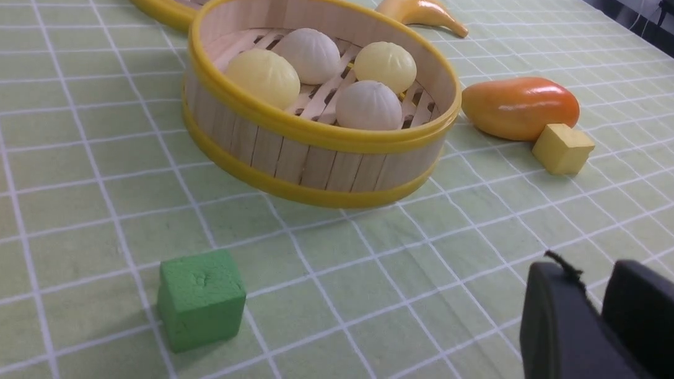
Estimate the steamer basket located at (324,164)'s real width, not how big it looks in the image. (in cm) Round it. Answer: 19 centimetres
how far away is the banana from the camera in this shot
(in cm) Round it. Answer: 67 centimetres
